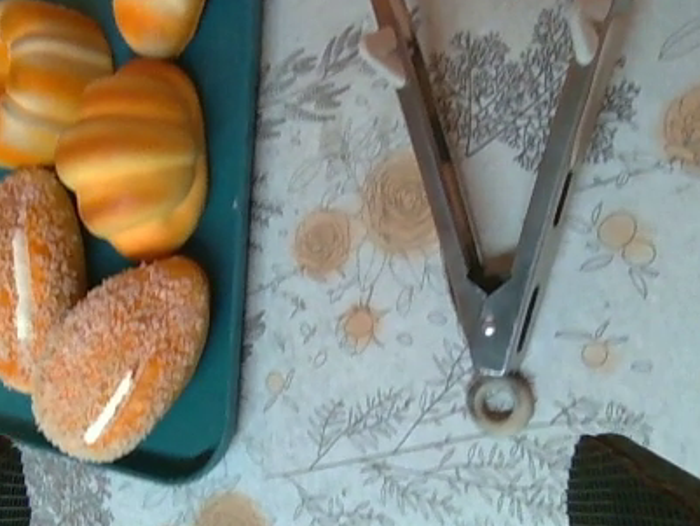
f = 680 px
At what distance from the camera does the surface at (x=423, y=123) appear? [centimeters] 24.2
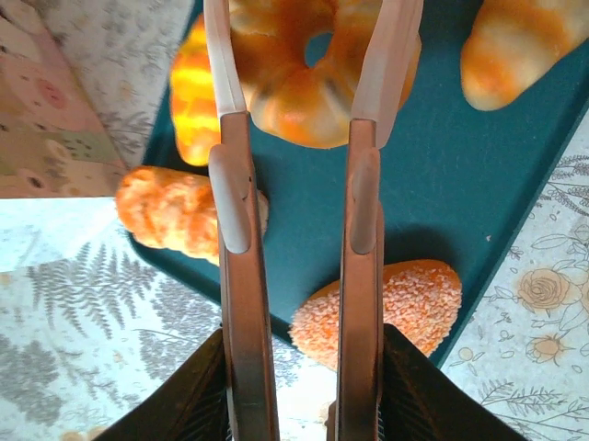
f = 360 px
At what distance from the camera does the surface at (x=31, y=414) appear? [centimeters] 37.2
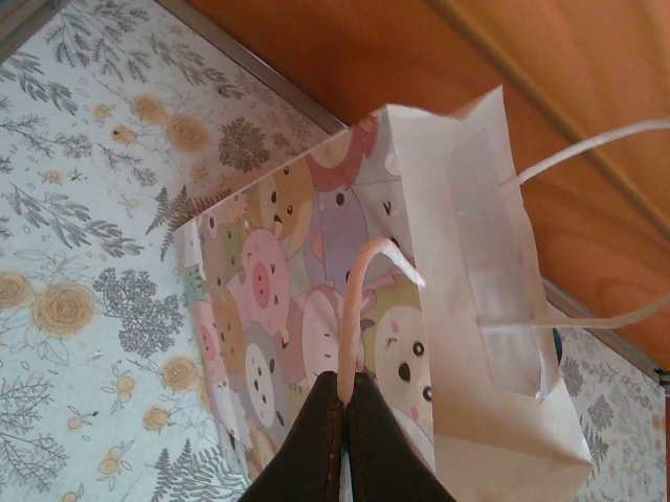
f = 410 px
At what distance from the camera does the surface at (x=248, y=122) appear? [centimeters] 44.5
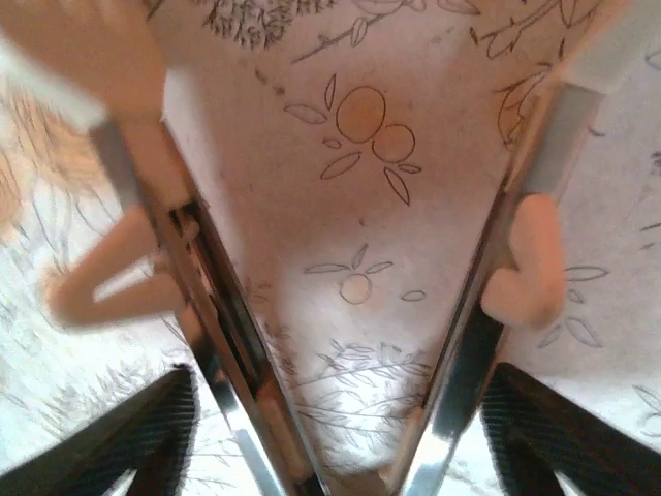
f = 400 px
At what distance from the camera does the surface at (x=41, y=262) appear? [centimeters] 11.9
